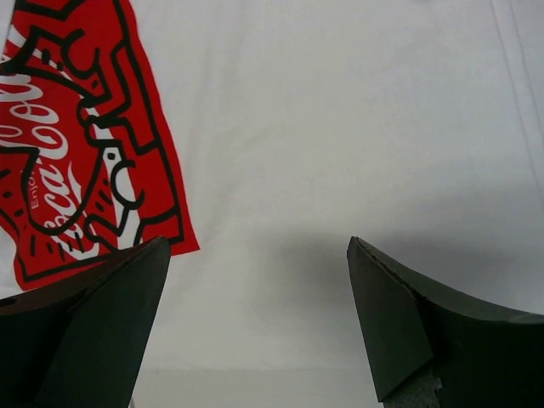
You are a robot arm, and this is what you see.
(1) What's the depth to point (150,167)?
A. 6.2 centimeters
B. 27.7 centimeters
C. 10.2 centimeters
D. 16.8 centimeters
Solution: B. 27.7 centimeters
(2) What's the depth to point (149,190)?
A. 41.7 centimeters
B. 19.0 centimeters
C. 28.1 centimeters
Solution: C. 28.1 centimeters
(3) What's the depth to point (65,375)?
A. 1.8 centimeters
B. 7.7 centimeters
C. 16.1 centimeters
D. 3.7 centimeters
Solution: B. 7.7 centimeters
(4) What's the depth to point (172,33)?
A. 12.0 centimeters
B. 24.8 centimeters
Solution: B. 24.8 centimeters
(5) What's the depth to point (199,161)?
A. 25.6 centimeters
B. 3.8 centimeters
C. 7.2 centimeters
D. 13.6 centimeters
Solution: A. 25.6 centimeters
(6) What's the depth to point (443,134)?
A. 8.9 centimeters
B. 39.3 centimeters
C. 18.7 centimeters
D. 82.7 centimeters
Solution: C. 18.7 centimeters
